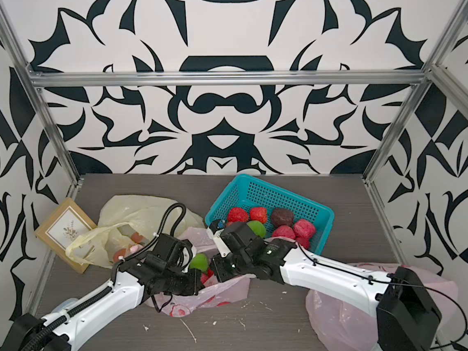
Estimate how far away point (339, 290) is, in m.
0.515
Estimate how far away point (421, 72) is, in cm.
93.4
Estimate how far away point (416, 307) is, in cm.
49.6
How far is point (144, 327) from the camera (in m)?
0.865
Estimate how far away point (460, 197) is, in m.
0.834
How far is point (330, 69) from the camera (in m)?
0.939
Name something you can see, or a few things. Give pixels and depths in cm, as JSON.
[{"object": "gold framed picture", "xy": [68, 222], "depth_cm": 93.0}]
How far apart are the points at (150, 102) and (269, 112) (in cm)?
39.9
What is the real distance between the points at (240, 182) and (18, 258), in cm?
73.4
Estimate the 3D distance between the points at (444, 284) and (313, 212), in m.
0.395
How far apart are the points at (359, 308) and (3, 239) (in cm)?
89.3
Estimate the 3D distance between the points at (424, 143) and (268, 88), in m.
0.508
